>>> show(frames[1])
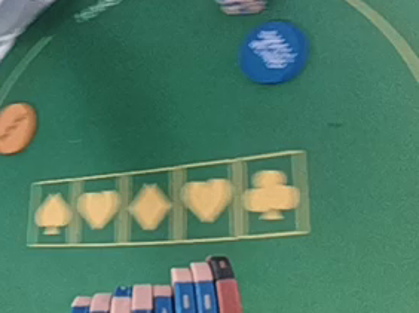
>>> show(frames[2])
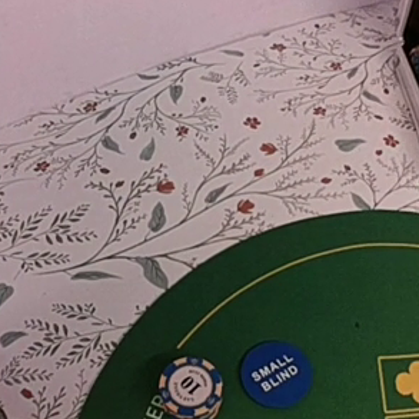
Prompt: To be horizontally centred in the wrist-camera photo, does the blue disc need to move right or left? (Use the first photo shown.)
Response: left

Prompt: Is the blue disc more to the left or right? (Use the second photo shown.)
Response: right

